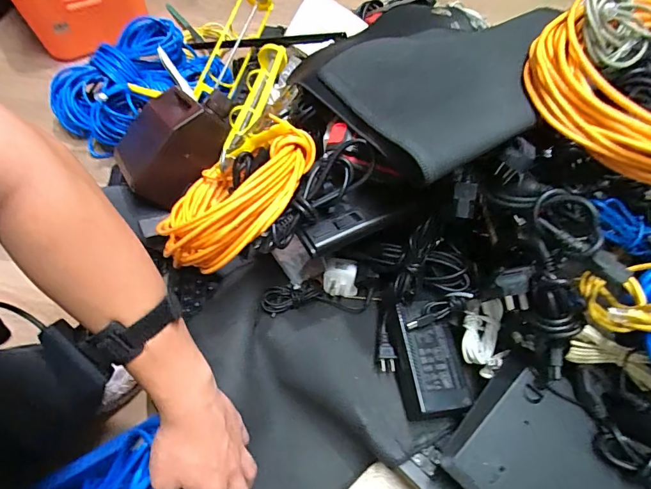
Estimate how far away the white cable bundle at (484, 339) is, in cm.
50.9
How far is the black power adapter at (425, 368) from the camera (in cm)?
51.3
